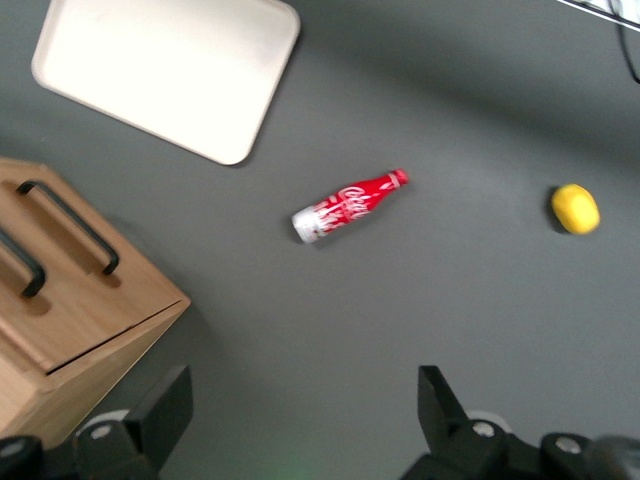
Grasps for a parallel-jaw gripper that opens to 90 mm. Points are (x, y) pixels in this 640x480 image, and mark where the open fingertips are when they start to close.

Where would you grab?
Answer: [[341, 183], [361, 222]]

